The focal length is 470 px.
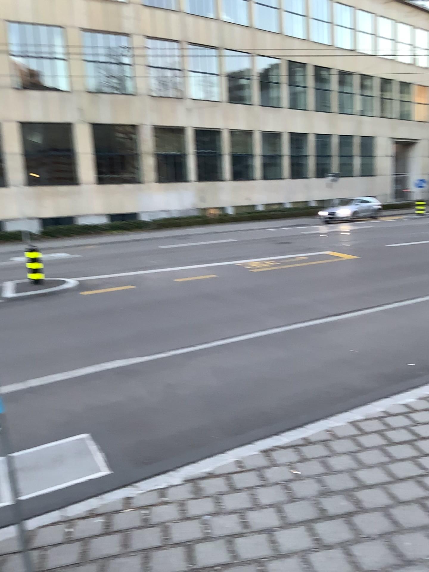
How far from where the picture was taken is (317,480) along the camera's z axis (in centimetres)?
270

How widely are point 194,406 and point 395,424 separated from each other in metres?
1.54

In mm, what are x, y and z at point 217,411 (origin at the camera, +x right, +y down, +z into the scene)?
(25, 1045, 3770)

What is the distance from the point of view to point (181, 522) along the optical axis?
2.43m

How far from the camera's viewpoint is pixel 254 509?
8.17ft

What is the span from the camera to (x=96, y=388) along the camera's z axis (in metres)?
4.48

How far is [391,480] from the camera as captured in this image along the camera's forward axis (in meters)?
2.62

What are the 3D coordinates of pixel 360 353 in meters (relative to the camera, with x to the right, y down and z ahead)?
(1.49, 0.75, 4.83)

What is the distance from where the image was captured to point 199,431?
3.44 meters

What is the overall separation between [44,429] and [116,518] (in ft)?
4.62

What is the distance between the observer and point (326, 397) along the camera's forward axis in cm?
385

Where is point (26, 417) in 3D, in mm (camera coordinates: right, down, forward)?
(-1536, 1136, 3902)

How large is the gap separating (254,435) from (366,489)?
914 mm

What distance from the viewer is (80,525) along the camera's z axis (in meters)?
2.49

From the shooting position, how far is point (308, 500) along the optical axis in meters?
2.53
